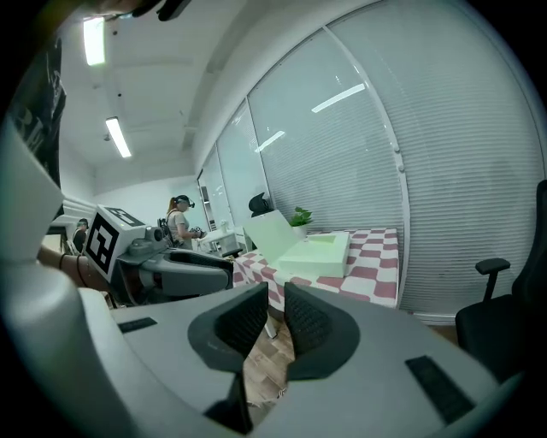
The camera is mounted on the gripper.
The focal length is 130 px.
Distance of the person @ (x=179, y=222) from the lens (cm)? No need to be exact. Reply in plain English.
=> The person @ (x=179, y=222) sits 165 centimeters from the camera.
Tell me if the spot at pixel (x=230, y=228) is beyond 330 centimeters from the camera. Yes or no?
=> No
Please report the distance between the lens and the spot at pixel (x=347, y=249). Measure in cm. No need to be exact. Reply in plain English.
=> The depth of the spot at pixel (x=347, y=249) is 48 centimeters.
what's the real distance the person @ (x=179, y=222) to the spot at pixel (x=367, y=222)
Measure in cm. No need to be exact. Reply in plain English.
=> The Euclidean distance from the person @ (x=179, y=222) to the spot at pixel (x=367, y=222) measures 219 centimeters.
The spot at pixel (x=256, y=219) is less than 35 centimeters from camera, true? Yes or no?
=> No
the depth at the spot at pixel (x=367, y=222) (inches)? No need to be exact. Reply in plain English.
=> The camera sees the spot at pixel (x=367, y=222) at a depth of 29 inches.
